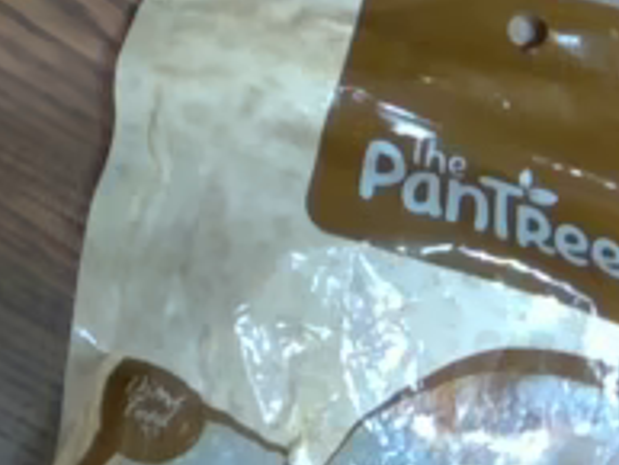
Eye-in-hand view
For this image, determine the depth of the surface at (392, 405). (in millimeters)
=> The camera sees the surface at (392, 405) at a depth of 213 mm.
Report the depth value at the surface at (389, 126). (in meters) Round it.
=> The surface at (389, 126) has a depth from the camera of 0.21 m.
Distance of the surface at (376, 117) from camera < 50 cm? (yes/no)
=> yes
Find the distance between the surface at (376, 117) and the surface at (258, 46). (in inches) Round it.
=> Measured point to point, the surface at (376, 117) and the surface at (258, 46) are 1 in apart.
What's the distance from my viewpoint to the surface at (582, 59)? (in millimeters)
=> The camera sees the surface at (582, 59) at a depth of 225 mm.
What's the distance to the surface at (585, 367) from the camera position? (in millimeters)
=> The depth of the surface at (585, 367) is 212 mm.
